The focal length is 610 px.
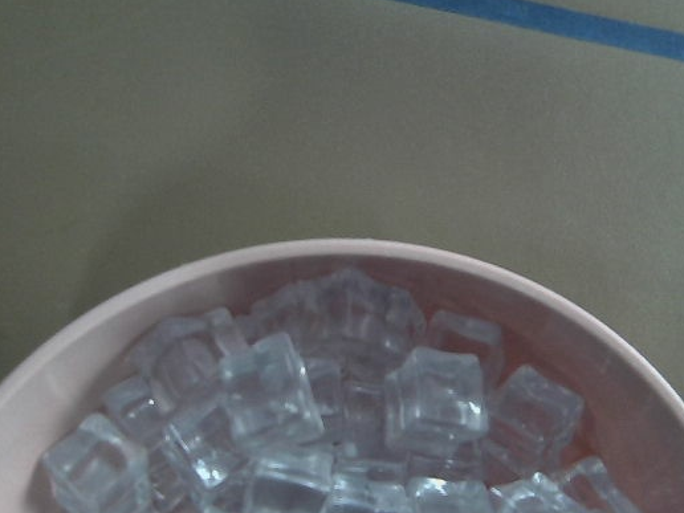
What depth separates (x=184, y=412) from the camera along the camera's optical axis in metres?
0.173

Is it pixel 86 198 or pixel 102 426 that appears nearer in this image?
pixel 102 426

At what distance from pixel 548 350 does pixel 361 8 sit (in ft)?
0.468

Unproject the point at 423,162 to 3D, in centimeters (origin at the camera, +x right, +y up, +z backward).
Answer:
(3.1, 3.6, -23.1)

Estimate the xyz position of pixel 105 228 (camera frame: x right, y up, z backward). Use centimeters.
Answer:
(-8.8, 1.0, -23.4)

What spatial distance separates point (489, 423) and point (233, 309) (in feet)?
0.267

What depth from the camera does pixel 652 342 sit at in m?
0.233

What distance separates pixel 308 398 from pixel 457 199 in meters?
0.104

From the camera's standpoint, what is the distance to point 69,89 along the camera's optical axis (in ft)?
0.762

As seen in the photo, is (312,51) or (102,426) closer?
(102,426)

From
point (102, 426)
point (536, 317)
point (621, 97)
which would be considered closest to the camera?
point (536, 317)

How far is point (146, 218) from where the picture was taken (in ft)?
0.766

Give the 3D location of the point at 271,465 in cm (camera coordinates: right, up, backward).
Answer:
(-1.9, -5.7, -16.7)

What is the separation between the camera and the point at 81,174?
0.233m

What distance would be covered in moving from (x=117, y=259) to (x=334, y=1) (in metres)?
0.125

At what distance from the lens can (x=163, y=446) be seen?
0.576 ft

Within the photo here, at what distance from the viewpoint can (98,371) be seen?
0.169 m

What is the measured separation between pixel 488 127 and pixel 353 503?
0.468 feet

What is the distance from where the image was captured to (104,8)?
0.231 meters

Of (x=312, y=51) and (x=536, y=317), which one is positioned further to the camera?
(x=312, y=51)

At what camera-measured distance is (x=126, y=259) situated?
23.4cm

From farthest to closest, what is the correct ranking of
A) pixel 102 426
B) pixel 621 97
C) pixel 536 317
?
pixel 621 97 → pixel 102 426 → pixel 536 317
